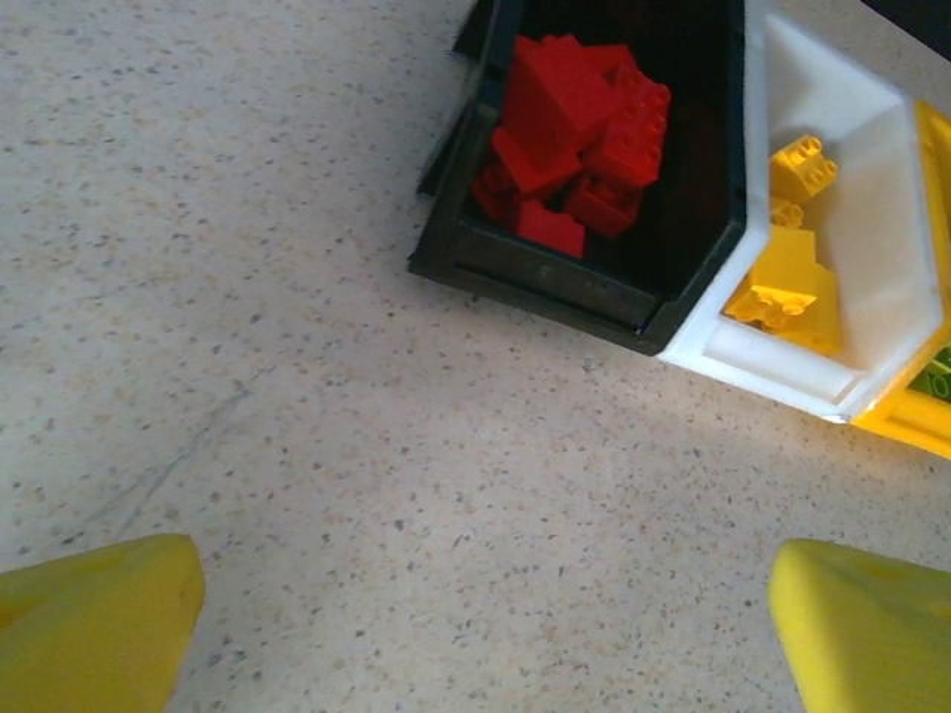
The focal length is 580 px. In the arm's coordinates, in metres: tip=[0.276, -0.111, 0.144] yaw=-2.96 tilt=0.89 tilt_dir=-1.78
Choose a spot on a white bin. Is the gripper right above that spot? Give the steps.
White bin: at (878, 180)
Spot straight below the gripper: (328, 559)
Error right in the picture ≈ 0.272 m
Error up in the picture ≈ 0.199 m
Picture right, in the arm's axes = (cos(yaw), sin(yaw)) = (cos(-2.96), sin(-2.96)) = (-0.984, -0.181)
Picture up, in the arm's axes = (-sin(yaw), cos(yaw)) = (0.181, -0.984)
Move = error right × picture right + error up × picture up = 0.272 × (-0.984, -0.181) + 0.199 × (0.181, -0.984) = (-0.232, -0.245) m
Target = tip + move = (0.276, -0.111) + (-0.232, -0.245) = (0.044, -0.356) m
Distance to move = √((-0.232)² + (-0.245)²) = 0.337 m
Lined up (within 0.02 m)? 0.337 ≥ 0.02, so no
